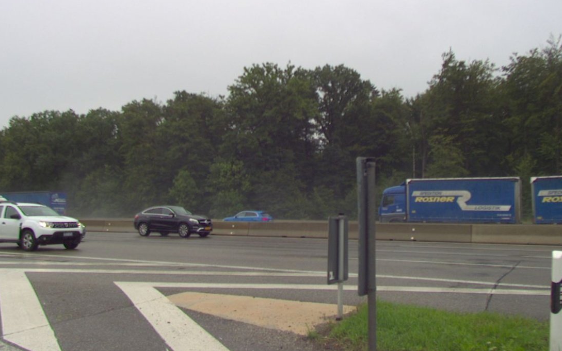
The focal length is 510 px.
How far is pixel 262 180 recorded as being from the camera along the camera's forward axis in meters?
77.7

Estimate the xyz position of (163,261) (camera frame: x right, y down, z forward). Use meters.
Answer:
(-3.00, 2.12, 12.90)

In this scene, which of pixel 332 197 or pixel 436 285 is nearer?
pixel 436 285

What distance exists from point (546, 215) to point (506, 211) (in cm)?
245

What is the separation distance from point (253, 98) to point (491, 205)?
48.7 meters

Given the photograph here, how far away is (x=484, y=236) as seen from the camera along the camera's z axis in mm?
23514

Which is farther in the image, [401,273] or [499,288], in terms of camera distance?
[401,273]

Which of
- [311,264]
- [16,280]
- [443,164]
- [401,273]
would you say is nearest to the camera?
[16,280]

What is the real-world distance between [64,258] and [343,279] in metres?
8.34

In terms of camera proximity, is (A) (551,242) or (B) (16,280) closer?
(B) (16,280)

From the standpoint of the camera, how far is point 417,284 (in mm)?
8788

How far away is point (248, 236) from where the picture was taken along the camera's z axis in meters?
29.3

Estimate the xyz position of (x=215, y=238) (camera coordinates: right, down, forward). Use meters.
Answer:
(-3.97, 3.73, 30.71)

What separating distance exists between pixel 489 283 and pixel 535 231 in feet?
51.4

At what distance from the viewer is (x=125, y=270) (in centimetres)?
1078

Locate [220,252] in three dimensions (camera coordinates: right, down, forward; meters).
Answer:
(-1.99, 2.46, 16.65)

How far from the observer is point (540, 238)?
73.9ft

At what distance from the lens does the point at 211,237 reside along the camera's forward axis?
30.6 meters

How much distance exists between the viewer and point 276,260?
14.0 m

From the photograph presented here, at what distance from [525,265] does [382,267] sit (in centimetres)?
387

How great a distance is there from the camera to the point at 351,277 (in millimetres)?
9659

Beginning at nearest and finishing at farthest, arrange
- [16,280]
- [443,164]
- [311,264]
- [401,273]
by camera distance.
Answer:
[16,280] < [401,273] < [311,264] < [443,164]

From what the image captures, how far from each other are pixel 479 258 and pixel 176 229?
17.0 metres
